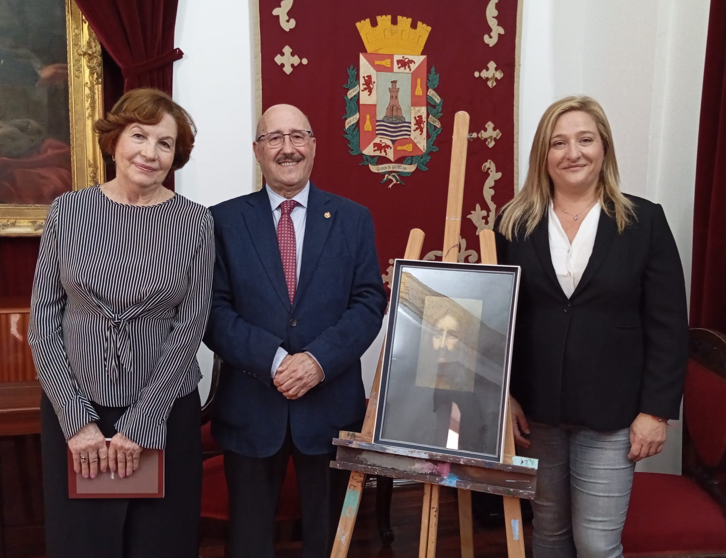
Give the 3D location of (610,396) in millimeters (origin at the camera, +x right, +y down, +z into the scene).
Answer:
(646, 307, 1480)

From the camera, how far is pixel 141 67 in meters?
2.50

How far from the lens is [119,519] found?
146cm

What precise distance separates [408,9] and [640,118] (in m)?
1.25

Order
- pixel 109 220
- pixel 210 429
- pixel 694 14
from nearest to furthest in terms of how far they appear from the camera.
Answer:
1. pixel 109 220
2. pixel 210 429
3. pixel 694 14

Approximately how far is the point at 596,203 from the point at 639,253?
0.19 metres

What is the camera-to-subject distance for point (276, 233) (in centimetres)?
168

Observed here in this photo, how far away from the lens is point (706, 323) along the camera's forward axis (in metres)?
2.18

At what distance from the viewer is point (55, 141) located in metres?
2.52

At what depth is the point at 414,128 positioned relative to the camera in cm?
294

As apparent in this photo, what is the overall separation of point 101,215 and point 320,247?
0.59m

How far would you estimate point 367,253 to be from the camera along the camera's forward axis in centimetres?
172

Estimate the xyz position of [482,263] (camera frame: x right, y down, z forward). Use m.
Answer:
(0.33, -0.04, 1.55)

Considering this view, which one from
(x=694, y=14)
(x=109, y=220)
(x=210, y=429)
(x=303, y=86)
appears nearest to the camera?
(x=109, y=220)

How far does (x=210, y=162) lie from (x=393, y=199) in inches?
37.0

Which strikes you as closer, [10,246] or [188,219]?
[188,219]

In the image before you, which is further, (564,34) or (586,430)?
(564,34)

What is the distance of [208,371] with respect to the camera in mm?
2812

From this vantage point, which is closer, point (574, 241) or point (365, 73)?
point (574, 241)

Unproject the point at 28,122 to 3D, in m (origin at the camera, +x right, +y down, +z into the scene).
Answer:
(-1.47, -0.69, 2.48)

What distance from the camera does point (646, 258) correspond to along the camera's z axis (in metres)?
1.48

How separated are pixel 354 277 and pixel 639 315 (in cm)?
79

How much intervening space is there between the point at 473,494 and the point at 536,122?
1974 mm
